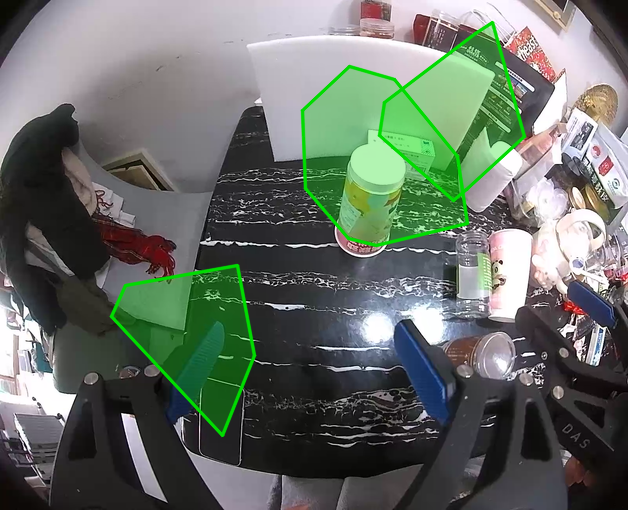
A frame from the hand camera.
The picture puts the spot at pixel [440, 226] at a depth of 37.8 cm.
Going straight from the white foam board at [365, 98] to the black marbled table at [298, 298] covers 32.5 cm.
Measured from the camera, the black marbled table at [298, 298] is 35.3 cm away.
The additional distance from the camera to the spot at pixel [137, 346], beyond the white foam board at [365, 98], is 60.5 cm.
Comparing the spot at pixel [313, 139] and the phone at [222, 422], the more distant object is the spot at pixel [313, 139].
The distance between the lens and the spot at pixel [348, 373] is 30.6 cm.
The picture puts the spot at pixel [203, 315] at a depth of 35.3 cm.
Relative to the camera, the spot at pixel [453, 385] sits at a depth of 6.5 cm.
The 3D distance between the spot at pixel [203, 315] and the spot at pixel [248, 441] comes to 21.5 cm.
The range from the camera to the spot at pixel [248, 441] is 27.1 cm.
